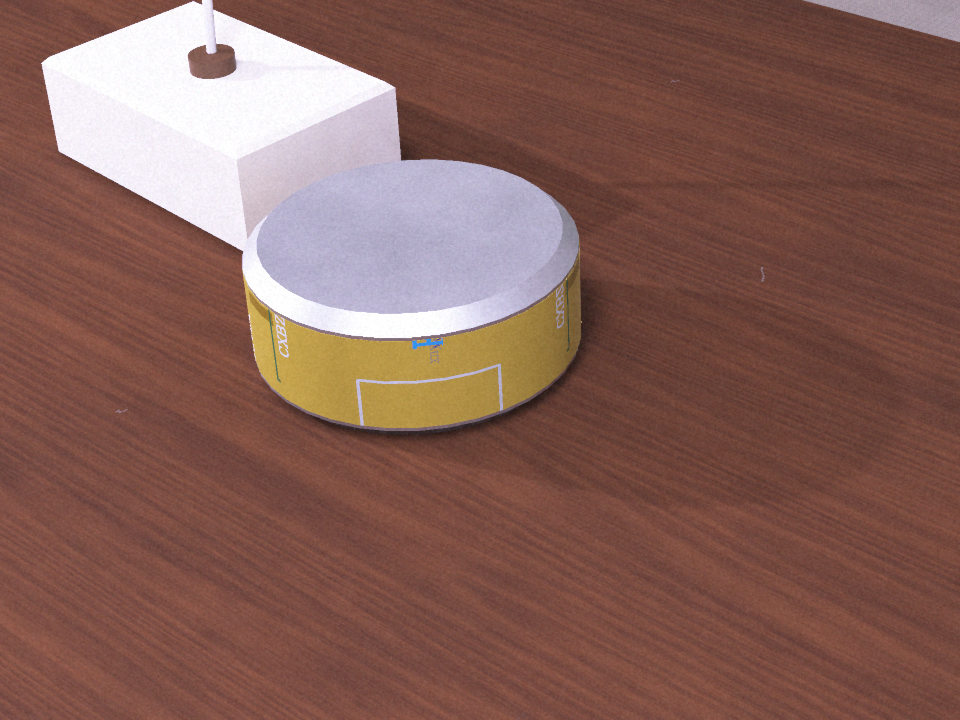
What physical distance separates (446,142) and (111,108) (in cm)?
10.4

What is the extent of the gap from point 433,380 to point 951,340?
13.7cm

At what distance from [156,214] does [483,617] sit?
0.21m

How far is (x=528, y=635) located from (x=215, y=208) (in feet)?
0.62

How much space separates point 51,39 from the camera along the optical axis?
662mm

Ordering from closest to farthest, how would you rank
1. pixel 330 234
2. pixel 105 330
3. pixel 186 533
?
pixel 186 533 < pixel 330 234 < pixel 105 330

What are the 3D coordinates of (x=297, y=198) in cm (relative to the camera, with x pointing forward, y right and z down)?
(48.2, -4.7, -4.2)

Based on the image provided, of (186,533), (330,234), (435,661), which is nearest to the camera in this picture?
(435,661)

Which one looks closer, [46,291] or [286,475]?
[286,475]

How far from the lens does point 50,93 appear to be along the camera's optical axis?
57.2 cm

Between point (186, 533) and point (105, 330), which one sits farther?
point (105, 330)

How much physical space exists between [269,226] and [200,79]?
0.10m

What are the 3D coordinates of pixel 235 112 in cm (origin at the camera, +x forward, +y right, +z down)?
(52.8, -7.0, -7.1)

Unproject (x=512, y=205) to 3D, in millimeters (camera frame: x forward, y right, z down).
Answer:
(473, 8, -39)

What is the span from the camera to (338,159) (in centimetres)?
53.6

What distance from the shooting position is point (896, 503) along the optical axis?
421 mm

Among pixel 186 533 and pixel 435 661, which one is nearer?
pixel 435 661

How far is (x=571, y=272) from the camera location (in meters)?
0.46

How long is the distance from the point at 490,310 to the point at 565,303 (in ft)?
0.09

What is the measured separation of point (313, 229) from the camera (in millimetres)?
468

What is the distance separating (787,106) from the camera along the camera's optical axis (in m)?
0.59

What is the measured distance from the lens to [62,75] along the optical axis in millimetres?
561

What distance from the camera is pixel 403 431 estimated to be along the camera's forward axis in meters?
0.45
